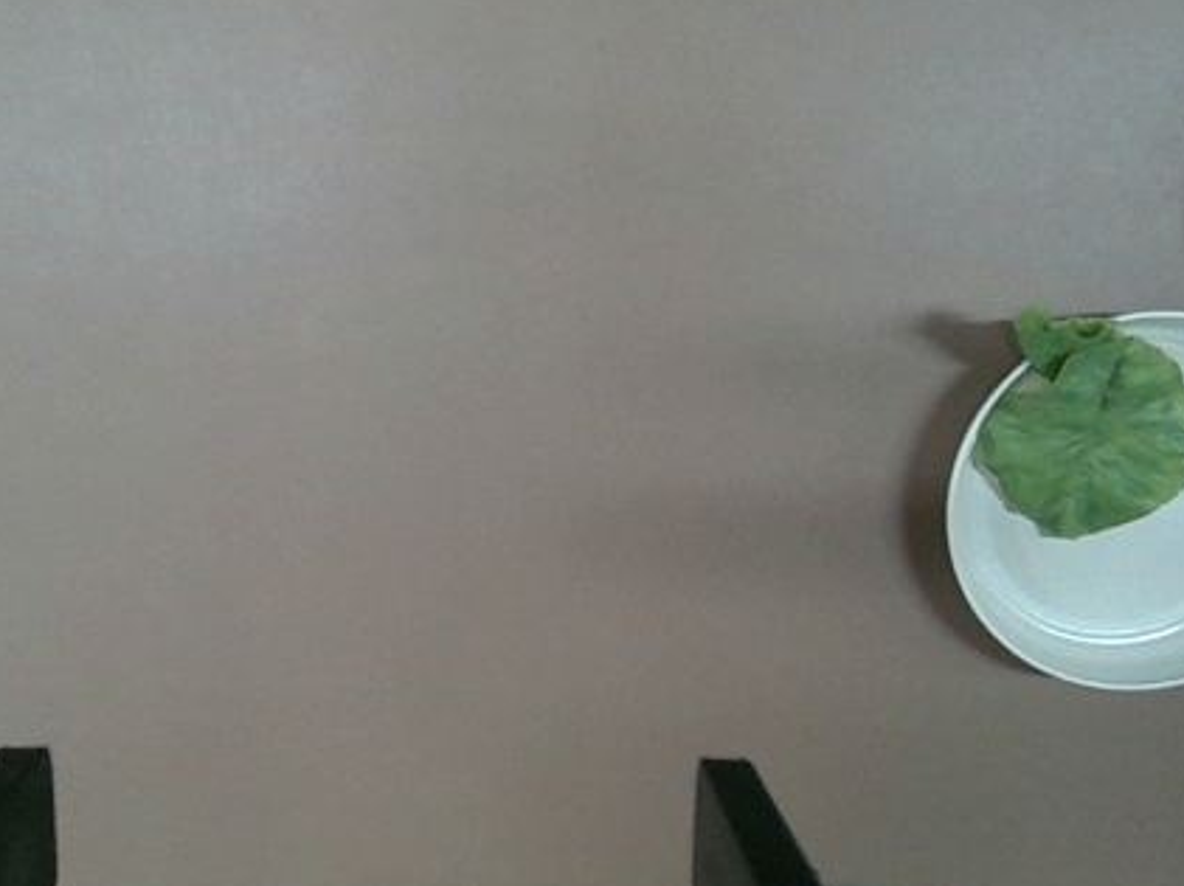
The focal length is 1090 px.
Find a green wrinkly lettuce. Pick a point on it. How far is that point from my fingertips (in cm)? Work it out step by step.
Where the fingertips would meet: pixel (376, 812), depth ≈ 16.4 cm
Green wrinkly lettuce: pixel (1089, 445), depth ≈ 54.9 cm
Ahead = object depth - fingertip depth = 54.9 - 16.4 = 38.5 cm
Right of the fingertips ≈ 33.8 cm
Down from the fingertips ≈ -3.9 cm
Total distance = sqrt(ahead^2 + right^2 + down^2) = sqrt(38.5^2 + 33.8^2 + (-3.9)^2) = 51.4 cm
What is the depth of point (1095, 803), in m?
0.598
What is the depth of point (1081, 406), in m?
0.539
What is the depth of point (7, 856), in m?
0.135
